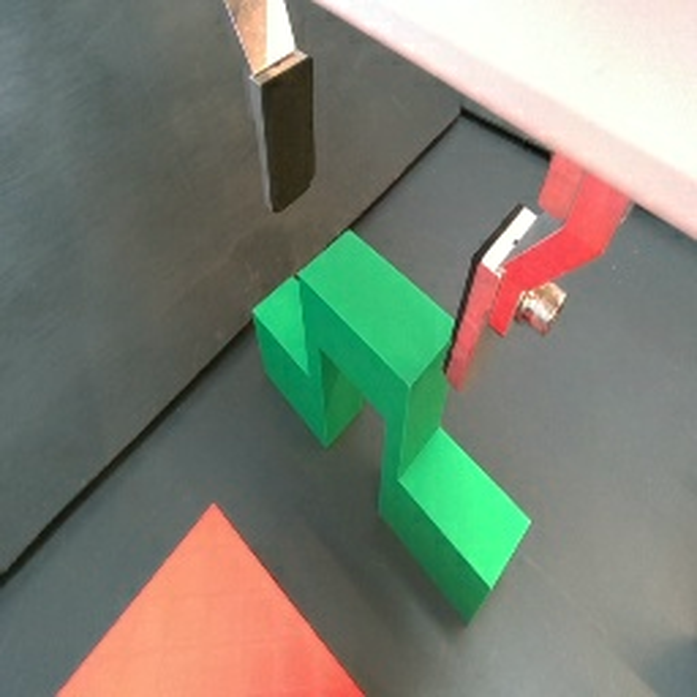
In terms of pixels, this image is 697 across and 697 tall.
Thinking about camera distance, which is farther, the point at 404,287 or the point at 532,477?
the point at 532,477

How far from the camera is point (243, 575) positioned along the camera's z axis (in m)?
0.164

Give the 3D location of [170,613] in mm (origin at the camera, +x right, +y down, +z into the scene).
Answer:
(-64, 74, 158)

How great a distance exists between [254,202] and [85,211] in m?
0.101

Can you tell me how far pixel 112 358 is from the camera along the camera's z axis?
0.241 meters

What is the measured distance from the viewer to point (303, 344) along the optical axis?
0.231m

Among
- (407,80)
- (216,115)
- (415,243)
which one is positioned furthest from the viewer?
(407,80)

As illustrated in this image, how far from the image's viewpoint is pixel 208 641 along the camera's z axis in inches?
6.06

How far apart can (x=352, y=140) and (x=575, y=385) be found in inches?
8.27

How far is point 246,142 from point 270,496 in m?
0.176

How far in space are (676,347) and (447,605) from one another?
208mm

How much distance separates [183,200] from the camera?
26.4 centimetres

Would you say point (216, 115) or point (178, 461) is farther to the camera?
point (216, 115)

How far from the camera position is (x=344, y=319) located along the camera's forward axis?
6.51 inches

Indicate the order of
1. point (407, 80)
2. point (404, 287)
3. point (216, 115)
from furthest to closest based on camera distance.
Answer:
point (407, 80) → point (216, 115) → point (404, 287)

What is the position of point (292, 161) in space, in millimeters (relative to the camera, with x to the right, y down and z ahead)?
(-20, -58, 175)

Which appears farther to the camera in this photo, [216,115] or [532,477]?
[216,115]

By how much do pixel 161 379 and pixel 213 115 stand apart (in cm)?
13.2

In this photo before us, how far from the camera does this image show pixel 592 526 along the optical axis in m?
0.225

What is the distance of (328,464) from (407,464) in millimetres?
67

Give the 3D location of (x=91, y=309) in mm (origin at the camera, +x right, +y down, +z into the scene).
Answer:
(-138, -18, 235)

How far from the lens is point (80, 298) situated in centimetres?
23.2

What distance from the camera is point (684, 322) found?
0.951ft
